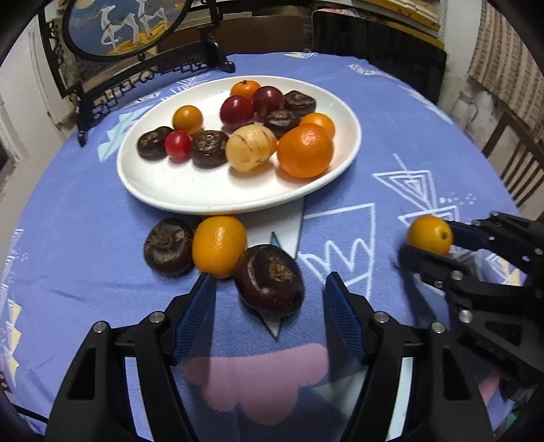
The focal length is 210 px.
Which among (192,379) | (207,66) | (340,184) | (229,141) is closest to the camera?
(192,379)

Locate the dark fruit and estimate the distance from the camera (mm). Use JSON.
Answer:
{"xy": [269, 281], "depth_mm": 104}

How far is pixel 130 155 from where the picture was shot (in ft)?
0.567

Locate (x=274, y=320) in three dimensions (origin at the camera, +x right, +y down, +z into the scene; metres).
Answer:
(0.003, 0.059, 0.117)

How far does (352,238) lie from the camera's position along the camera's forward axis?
147 millimetres

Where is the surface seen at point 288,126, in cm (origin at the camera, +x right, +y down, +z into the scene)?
(1.9, -9.4, 18.8)

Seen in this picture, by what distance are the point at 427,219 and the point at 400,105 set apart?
0.289m

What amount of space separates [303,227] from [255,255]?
0.185 ft

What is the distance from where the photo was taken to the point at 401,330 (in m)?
0.061

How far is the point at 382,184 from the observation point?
0.175 metres

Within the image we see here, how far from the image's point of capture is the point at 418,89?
1003 mm

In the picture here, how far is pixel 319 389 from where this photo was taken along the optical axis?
9.1 cm

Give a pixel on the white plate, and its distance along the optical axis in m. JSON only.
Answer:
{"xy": [177, 190], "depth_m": 0.167}

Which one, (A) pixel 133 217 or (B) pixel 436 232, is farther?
(A) pixel 133 217

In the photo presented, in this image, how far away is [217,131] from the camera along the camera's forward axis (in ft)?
0.586

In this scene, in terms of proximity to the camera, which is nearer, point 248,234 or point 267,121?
point 248,234

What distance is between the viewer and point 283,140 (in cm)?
14.7

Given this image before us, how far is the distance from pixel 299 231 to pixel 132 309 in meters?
0.138
